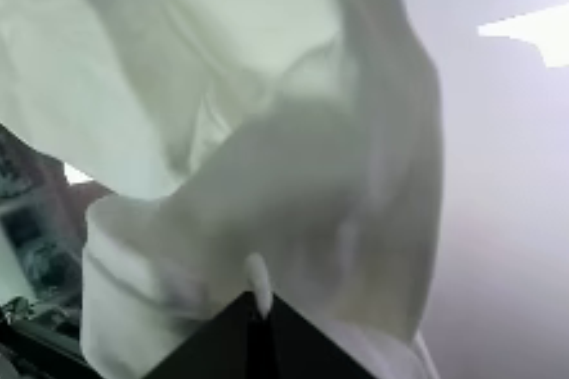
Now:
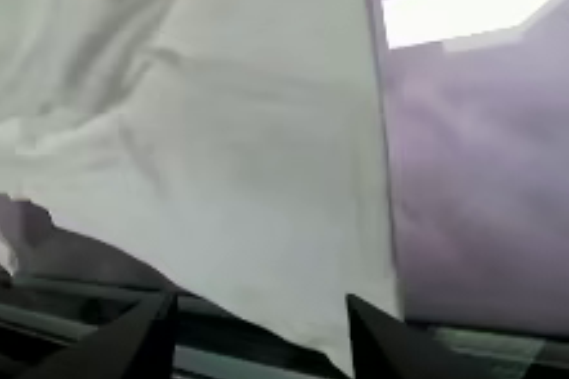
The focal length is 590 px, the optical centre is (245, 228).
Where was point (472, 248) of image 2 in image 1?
out of view
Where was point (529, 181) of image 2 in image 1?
out of view
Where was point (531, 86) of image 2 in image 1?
out of view
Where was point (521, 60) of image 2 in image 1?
out of view
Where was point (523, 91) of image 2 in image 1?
out of view
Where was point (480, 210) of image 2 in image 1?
out of view
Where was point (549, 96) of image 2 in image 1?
out of view
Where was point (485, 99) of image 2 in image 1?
out of view
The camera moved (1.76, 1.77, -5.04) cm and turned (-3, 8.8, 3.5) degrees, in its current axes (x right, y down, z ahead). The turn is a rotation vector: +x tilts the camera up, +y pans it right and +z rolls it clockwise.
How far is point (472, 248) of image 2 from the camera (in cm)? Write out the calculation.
In image 1: out of view, so can't triangulate
Estimated depth ≈ 22.6 cm
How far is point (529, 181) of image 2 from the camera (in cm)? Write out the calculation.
In image 1: out of view, so can't triangulate
Estimated depth ≈ 19.8 cm
